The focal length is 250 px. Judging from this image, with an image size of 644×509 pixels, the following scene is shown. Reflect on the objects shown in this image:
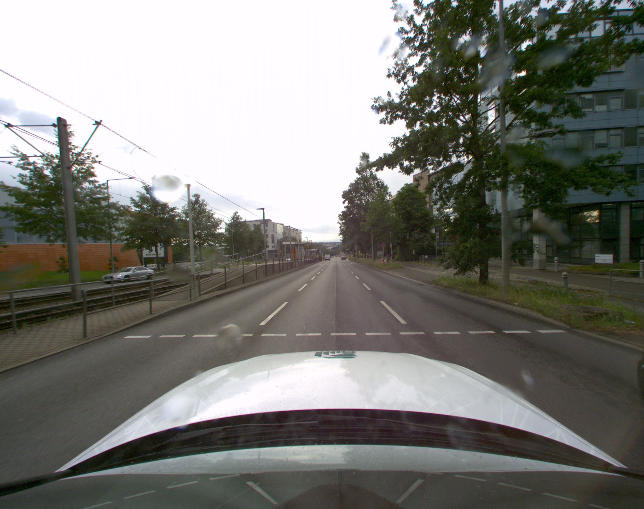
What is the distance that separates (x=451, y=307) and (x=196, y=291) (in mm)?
8662

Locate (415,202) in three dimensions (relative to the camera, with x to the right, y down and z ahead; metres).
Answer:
(15.93, -8.71, 42.43)

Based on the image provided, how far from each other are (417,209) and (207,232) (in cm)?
3839

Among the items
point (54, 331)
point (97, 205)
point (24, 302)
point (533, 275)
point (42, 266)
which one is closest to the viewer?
point (54, 331)

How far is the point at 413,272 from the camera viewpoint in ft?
72.1

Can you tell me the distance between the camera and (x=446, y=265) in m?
11.2

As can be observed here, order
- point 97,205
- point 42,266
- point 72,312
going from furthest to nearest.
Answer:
1. point 42,266
2. point 97,205
3. point 72,312

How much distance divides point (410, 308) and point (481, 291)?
11.3ft

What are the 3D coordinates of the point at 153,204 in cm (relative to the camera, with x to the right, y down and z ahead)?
(-2284, -665, 3544)

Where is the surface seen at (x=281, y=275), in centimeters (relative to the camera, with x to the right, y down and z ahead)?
(-346, 179, 2188)

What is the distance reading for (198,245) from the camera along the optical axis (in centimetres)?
4589

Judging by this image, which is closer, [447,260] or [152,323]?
[152,323]

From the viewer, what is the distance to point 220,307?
8.15 metres

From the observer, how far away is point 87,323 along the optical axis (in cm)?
632

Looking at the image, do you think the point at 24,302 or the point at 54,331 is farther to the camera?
the point at 24,302

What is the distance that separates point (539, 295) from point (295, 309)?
7.21m

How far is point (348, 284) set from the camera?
13.8m

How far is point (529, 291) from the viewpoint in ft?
23.2

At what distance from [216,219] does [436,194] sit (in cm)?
4516

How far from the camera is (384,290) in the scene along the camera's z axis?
11.1m

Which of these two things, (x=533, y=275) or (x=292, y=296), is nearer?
(x=292, y=296)

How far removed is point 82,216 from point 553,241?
49.4 metres

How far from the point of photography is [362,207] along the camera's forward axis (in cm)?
3708
